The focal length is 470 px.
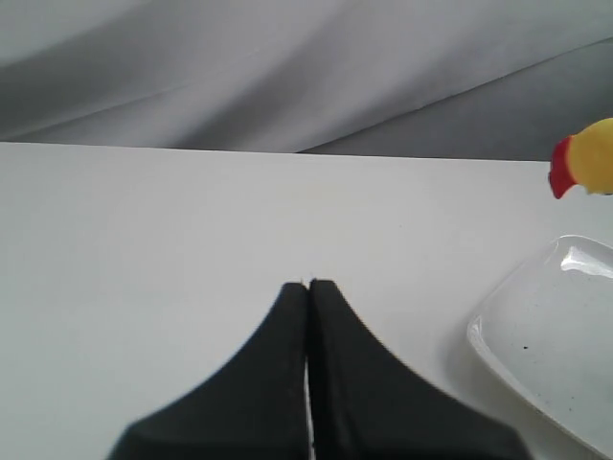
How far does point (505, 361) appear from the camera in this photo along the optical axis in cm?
35.4

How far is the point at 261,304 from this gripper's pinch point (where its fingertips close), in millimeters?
293

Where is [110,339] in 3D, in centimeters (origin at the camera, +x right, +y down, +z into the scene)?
(-15.0, 10.1, 36.7)

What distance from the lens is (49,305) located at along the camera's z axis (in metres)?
0.400

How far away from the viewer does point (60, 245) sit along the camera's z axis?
18.66 inches

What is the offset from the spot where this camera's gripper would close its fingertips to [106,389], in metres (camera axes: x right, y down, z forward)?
(-0.138, 0.093, 0.208)

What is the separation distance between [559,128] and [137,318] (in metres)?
0.806

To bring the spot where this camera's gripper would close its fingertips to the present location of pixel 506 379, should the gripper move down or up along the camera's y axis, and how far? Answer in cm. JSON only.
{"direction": "down", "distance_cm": 8.4}

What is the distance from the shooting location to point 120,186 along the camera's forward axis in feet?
1.919

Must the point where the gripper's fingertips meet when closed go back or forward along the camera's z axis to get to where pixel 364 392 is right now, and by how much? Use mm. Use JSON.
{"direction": "back", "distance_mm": 53}

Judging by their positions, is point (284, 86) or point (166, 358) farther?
point (284, 86)

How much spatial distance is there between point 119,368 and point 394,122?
67.4 cm

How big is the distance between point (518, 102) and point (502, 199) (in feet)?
1.183

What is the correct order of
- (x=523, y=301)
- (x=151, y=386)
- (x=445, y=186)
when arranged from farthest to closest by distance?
(x=445, y=186) → (x=523, y=301) → (x=151, y=386)

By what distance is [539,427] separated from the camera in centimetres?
31.0

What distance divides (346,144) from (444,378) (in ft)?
1.977

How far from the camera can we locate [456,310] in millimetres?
406

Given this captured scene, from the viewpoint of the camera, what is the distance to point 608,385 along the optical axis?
0.337 metres

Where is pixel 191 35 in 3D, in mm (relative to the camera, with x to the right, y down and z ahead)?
(-167, -253, 696)

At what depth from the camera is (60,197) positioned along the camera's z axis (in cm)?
55.6

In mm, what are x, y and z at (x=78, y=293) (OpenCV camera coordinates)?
(-196, 74, 412)

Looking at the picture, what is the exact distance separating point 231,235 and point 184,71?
13.61 inches

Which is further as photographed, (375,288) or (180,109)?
(180,109)

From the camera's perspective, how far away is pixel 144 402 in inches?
12.57

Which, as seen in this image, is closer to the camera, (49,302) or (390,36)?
(49,302)

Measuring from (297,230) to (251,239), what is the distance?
0.051m

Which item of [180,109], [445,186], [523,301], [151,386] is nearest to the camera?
[151,386]
